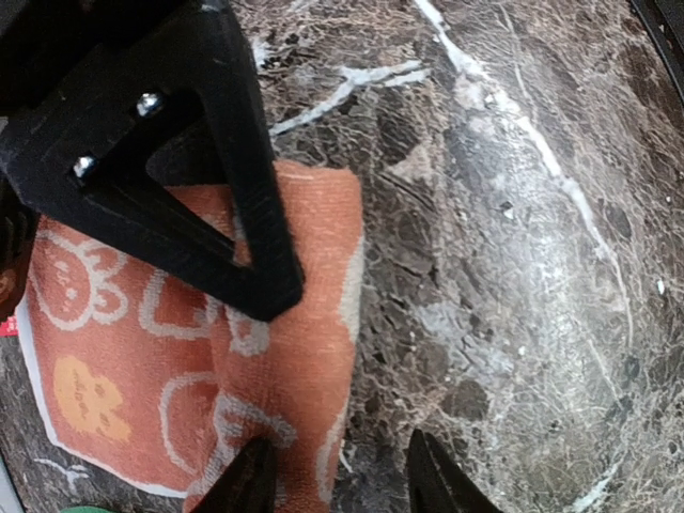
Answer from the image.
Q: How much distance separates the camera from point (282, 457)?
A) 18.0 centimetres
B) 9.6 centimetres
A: B
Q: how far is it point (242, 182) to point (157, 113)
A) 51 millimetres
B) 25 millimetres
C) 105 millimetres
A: B
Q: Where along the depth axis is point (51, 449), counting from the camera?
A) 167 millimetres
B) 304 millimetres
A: A
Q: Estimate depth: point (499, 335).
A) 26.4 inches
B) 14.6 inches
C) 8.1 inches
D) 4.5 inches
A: D
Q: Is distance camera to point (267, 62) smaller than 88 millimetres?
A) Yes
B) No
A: B
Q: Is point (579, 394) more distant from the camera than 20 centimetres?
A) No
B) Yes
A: A
